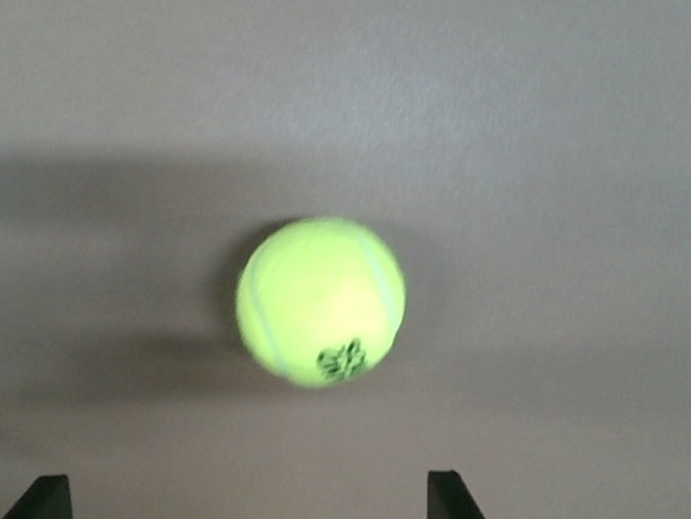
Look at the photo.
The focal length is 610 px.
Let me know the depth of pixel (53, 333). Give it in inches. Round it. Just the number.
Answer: 11
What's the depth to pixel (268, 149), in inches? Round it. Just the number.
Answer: 11
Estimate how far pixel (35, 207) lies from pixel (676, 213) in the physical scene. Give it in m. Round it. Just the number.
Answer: 0.30
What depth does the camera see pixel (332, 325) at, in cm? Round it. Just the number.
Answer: 23
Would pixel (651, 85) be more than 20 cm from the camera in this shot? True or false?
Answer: True
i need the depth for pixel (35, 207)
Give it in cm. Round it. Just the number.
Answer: 26
